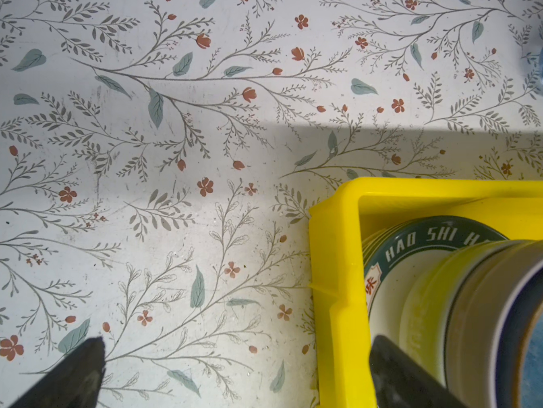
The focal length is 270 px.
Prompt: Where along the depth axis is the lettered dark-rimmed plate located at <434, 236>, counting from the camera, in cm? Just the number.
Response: 26.6

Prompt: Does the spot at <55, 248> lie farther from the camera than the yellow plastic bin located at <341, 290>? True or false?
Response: True.

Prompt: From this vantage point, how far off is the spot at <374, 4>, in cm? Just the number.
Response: 34.5

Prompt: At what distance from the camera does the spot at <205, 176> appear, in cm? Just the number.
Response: 26.3

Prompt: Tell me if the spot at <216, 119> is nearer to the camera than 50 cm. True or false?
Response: True.

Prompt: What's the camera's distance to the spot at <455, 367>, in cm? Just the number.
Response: 17.2

